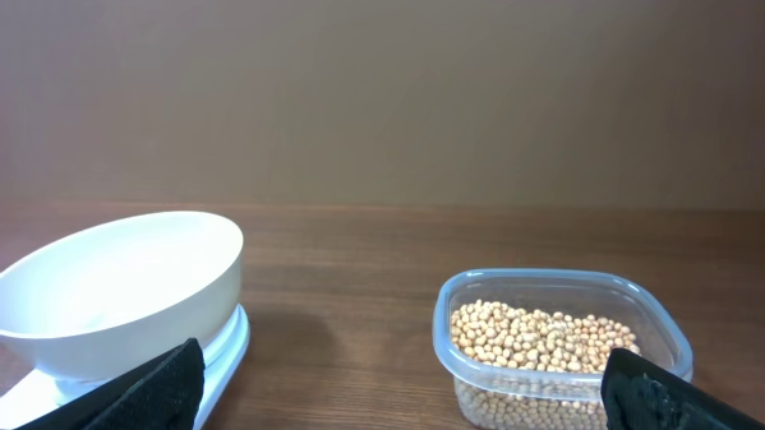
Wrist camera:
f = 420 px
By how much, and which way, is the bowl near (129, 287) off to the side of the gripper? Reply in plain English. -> The lateral move that lines the hand up with the bowl near (129, 287) is 24.5 cm left.
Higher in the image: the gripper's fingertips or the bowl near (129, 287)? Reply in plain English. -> In the image, the bowl near (129, 287) appears higher than the gripper's fingertips.
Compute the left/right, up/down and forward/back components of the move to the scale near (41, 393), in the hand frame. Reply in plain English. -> Getting the fingertips onto the scale near (41, 393) requires moving 26.5 cm left, 17.2 cm down and 14.4 cm forward.
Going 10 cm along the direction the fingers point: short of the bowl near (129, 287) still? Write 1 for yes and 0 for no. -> 1
